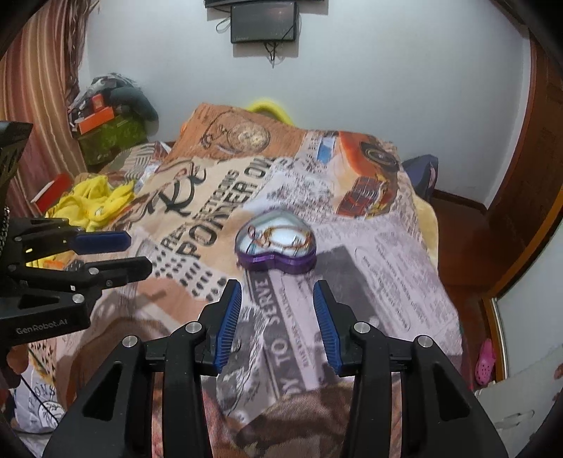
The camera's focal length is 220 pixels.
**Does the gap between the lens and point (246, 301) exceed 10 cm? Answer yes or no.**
yes

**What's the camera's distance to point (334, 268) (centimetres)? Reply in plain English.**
26.8 cm from the camera.

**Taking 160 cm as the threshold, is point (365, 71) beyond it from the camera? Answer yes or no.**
no

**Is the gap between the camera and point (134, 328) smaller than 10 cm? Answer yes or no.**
no

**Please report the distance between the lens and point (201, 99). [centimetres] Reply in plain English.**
I'd say 128.4 cm.

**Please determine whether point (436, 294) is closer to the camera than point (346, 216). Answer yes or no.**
yes

